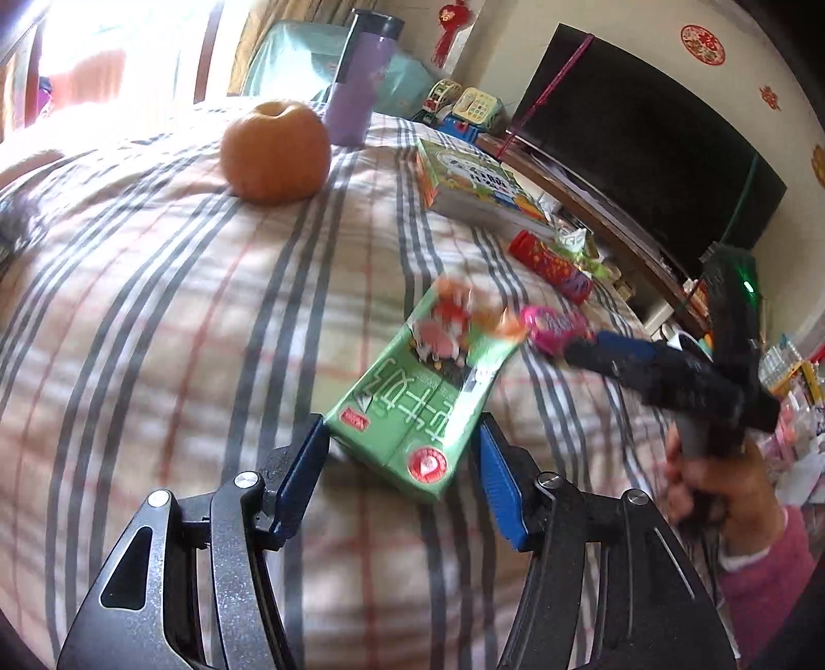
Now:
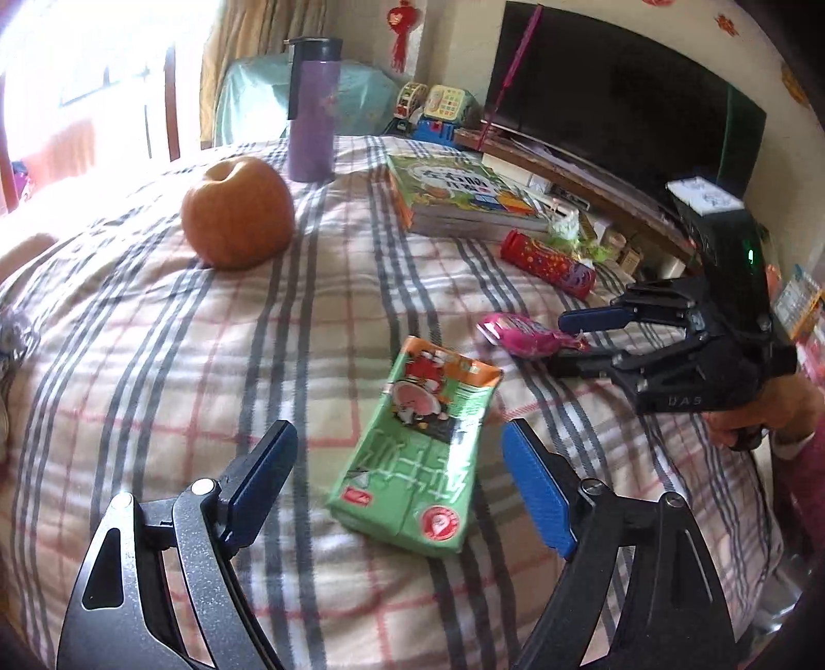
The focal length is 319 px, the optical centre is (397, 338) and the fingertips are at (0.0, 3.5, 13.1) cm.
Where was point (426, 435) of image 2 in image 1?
[438, 375]
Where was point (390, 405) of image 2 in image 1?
[409, 339]
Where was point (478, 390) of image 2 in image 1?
[500, 344]
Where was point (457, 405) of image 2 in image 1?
[476, 355]
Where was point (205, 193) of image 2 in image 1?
[253, 125]
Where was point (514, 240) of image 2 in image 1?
[524, 238]
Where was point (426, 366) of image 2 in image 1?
[454, 310]
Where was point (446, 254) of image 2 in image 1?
[460, 236]
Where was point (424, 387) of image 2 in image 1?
[447, 330]
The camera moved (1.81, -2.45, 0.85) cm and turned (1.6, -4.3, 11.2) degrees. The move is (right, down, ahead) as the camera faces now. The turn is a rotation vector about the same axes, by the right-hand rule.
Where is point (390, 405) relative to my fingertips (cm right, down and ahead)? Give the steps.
In image 1: (409, 339)
Lens distortion: small
Without the rotation = (409, 339) rotated by (-1.6, 4.3, -11.2) degrees = (434, 343)
Disparity in y = 343 - 405 = -62 px
Pixels from centre = 343 - 338 = 5 px
Depth = (focal length * move down - pixels from centre * move ahead) / disparity = (319 * (-2.45) - 5 * 0.85) / (-62) = (-781.55 - 4.25) / (-62) = -785.8 / (-62) = 12.7 cm
Right of the camera = (x - centre x) * depth / focal length = (390 - 397) * 12.7 / 319 = -0.3 cm
Down from the camera = (y - centre y) * depth / focal length = (405 - 338) * 12.7 / 319 = 2.7 cm
Offset = (right, down, depth) - fingertips = (-0.3, 2.7, 12.7) - (0.0, 3.5, 13.1) = (-0.3, -0.8, -0.4) cm
Would the fingertips close on that exact spot? yes
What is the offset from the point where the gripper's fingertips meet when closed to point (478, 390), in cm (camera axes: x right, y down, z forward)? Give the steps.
In image 1: (500, 344)
Lens distortion: small
Without the rotation = (500, 344) rotated by (-1.6, 4.3, -11.2) degrees = (527, 330)
Disparity in y = 330 - 390 = -60 px
Pixels from centre = 330 - 338 = -8 px
Depth = (focal length * move down - pixels from centre * move ahead) / disparity = (319 * (-2.45) - (-8) * 0.85) / (-60) = (-781.55 - (-6.8)) / (-60) = -774.75 / (-60) = 12.9 cm
Right of the camera ~ 3.4 cm
Down from the camera ~ 2.2 cm
Offset = (right, down, depth) - fingertips = (3.4, 2.2, 12.9) - (0.0, 3.5, 13.1) = (3.4, -1.3, -0.2) cm
Would the fingertips close on that exact spot? maybe
